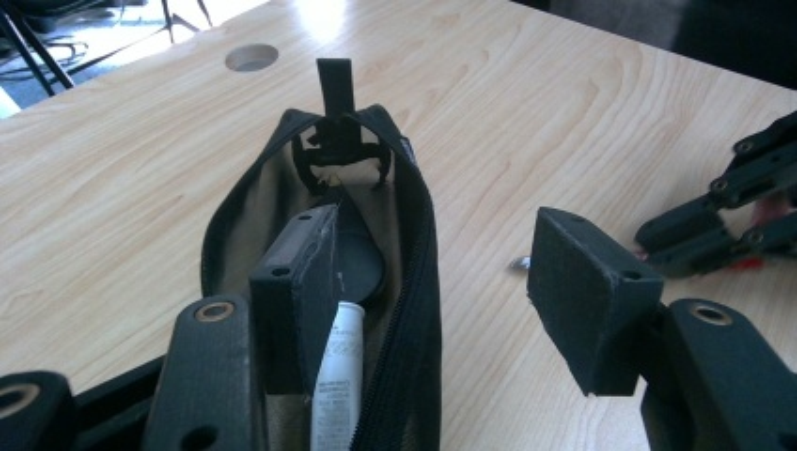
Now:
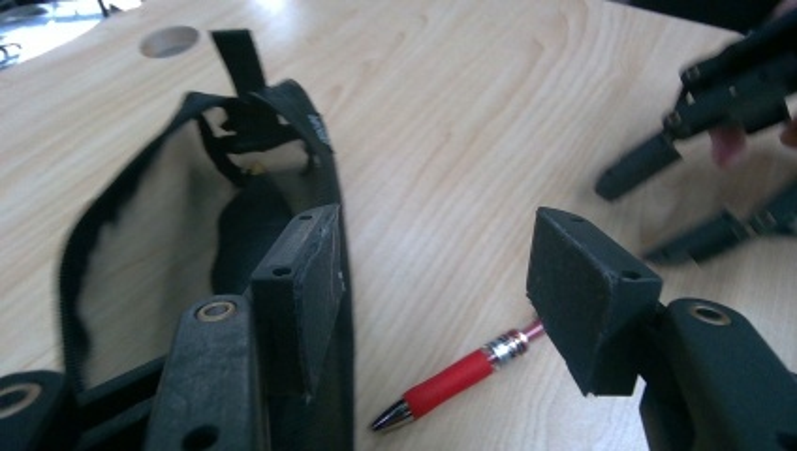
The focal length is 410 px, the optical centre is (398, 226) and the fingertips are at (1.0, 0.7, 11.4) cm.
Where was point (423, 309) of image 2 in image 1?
[482, 322]
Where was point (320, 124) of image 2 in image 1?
[409, 148]
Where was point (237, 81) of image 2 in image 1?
[329, 102]
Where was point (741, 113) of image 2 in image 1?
[787, 181]
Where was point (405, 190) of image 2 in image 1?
[467, 212]
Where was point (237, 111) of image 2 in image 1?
[324, 128]
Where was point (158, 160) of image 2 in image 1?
[261, 170]
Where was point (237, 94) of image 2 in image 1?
[325, 114]
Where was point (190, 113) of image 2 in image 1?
[291, 129]
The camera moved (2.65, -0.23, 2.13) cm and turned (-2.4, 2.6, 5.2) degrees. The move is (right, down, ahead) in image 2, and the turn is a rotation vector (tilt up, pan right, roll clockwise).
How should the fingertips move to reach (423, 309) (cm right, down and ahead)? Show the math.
In image 1: (482, 322)
Lens distortion: small
Corrected for the turn = (482, 322) rotated by (2.4, -2.6, -5.2) degrees = (470, 296)
Shift in x = 470 - 423 = 47 px
Pixels from centre = 470 - 398 = 72 px
Depth = (focal length * move right - pixels from centre * move ahead) / shift = (410 * 2.65 - 72 * 2.13) / 47 = (1086.5 - 153.36) / 47 = 933.14 / 47 = 19.9 cm
Right of the camera = (x - centre x) * depth / focal length = (423 - 398) * 19.9 / 410 = 1.2 cm
Down from the camera = (y - centre y) * depth / focal length = (309 - 226) * 19.9 / 410 = 4.0 cm
From the fingertips = (right, down, depth) - fingertips = (1.2, 4.0, 19.9) - (1.0, 0.7, 11.4) = (0.2, 3.3, 8.5) cm
If I closed now, would that point be between the fingertips? no
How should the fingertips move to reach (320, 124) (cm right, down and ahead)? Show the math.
In image 1: (409, 148)
Lens distortion: small
Corrected for the turn = (409, 148) rotated by (2.4, -2.6, -5.2) degrees = (382, 130)
Shift in x = 382 - 320 = 62 px
Pixels from centre = 382 - 398 = -16 px
Depth = (focal length * move right - pixels from centre * move ahead) / shift = (410 * 2.65 - (-16) * 2.13) / 62 = (1086.5 - (-34.08)) / 62 = 1120.58 / 62 = 18.1 cm
Right of the camera = (x - centre x) * depth / focal length = (320 - 398) * 18.1 / 410 = -3.4 cm
Down from the camera = (y - centre y) * depth / focal length = (124 - 226) * 18.1 / 410 = -4.5 cm
From the fingertips = (right, down, depth) - fingertips = (-3.4, -4.5, 18.1) - (1.0, 0.7, 11.4) = (-4.4, -5.2, 6.7) cm
If I closed now, would that point be between the fingertips? no
